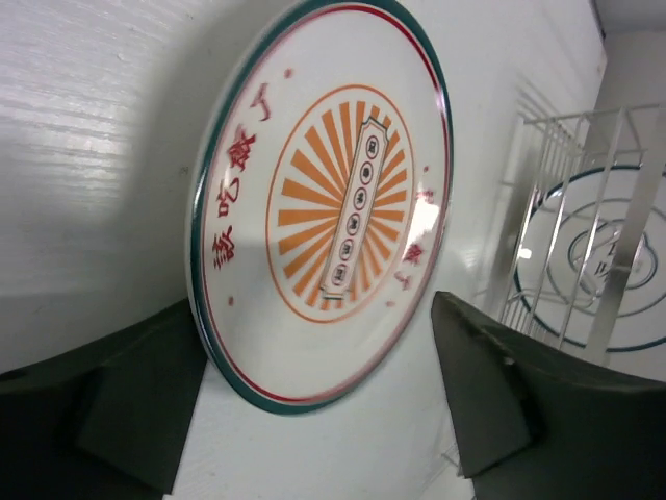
Prompt: How much distance separates the camera from pixel <554, 350>? Tell me briefly.
Response: The camera is 9.0 cm from pixel <554, 350>.

Prompt: How much distance separates the camera from pixel <644, 82>? Tell me briefly.
Response: The camera is 62.3 cm from pixel <644, 82>.

Prompt: How much distance separates the camera from pixel <467, 144>? Tell me briefly.
Response: The camera is 27.6 cm from pixel <467, 144>.

Prompt: How much distance separates the camera from pixel <402, 452>? Tell me briefly.
Response: The camera is 33.6 cm from pixel <402, 452>.

